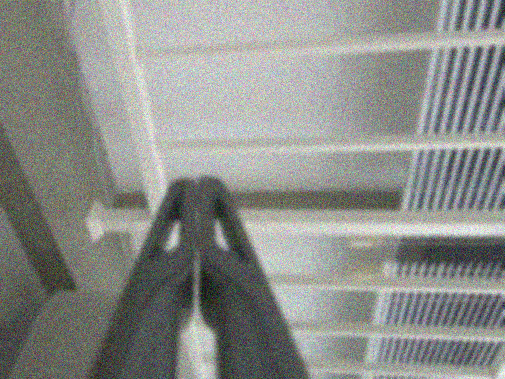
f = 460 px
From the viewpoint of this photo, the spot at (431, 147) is 33 inches away.
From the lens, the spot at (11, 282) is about 31 inches away.
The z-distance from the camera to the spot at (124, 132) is 43 inches.
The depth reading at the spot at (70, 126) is 35 inches.
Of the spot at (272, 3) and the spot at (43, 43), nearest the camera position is the spot at (43, 43).
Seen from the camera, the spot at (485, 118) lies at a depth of 37 inches.
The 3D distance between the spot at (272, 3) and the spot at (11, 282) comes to 29 inches.
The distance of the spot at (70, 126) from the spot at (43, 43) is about 7 inches.
